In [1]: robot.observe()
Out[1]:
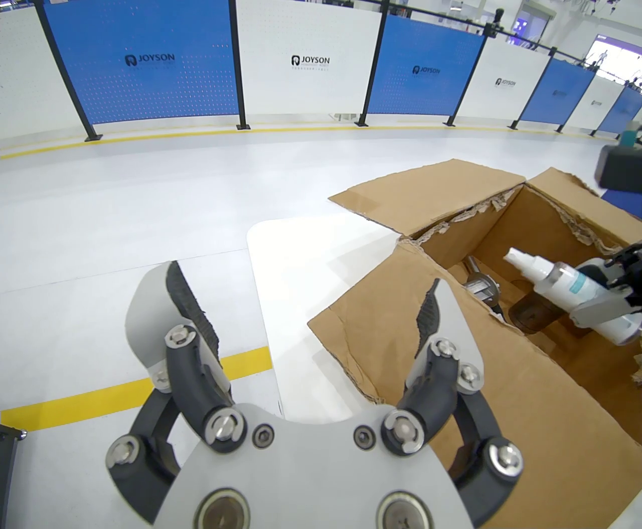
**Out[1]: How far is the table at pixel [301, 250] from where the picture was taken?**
Approx. 42.7cm.

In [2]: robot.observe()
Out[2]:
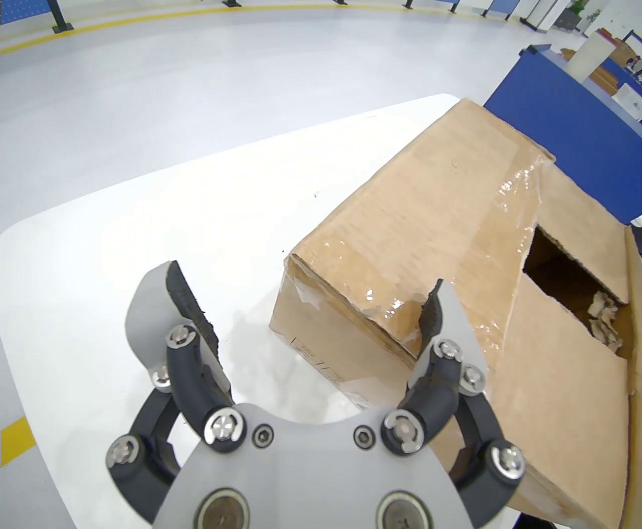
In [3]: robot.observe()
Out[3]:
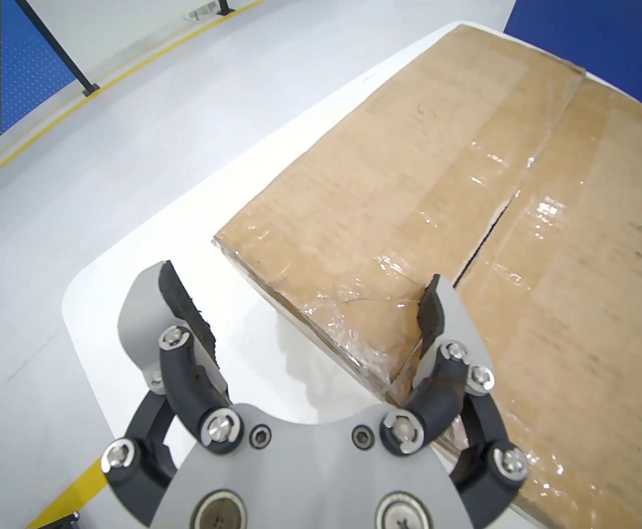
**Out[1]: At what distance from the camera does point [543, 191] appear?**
Approx. 33.9cm.

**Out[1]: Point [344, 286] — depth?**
Approx. 38.3cm.

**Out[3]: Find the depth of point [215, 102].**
Approx. 151.0cm.

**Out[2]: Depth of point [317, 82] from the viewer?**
Approx. 171.4cm.

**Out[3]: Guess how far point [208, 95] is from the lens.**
Approx. 154.7cm.

